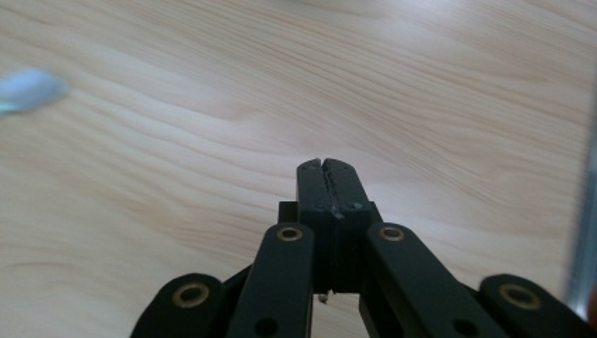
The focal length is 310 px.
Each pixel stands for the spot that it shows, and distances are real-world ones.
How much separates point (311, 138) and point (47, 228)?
5.79 inches

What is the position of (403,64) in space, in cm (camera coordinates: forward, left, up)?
(19.5, -6.7, 6.7)

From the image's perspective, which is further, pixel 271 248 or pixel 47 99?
pixel 47 99

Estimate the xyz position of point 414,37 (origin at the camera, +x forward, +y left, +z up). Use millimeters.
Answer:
(200, -77, 86)

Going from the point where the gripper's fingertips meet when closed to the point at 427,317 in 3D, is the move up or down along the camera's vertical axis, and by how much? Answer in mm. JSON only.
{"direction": "down", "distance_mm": 17}

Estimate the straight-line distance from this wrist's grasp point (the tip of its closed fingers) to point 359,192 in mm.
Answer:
27

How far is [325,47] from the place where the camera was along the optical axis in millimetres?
193

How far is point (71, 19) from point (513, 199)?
287 mm

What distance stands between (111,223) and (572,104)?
0.287 meters

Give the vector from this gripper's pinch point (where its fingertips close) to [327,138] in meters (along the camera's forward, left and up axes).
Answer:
(0.067, -0.008, 0.024)

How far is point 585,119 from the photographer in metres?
0.196

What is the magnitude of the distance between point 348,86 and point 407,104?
3.8 cm

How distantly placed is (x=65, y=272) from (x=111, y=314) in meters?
0.032

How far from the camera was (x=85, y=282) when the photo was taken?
0.152 m

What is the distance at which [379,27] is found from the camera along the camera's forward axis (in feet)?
0.656

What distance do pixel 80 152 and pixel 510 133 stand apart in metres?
0.253

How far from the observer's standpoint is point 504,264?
0.171m

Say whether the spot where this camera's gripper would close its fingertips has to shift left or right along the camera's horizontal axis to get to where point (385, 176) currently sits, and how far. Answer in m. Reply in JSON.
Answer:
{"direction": "right", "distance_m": 0.041}

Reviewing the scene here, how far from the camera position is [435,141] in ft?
0.604

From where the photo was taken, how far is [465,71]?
19.7cm

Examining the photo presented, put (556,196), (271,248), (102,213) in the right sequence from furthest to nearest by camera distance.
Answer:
(556,196) → (102,213) → (271,248)

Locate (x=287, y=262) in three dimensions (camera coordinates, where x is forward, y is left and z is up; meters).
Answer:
(0.062, 0.002, -0.019)

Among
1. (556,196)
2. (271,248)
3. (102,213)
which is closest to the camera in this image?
(271,248)

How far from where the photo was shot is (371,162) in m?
0.178

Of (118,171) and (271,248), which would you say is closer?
(271,248)

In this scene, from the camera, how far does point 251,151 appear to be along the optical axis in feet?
0.571
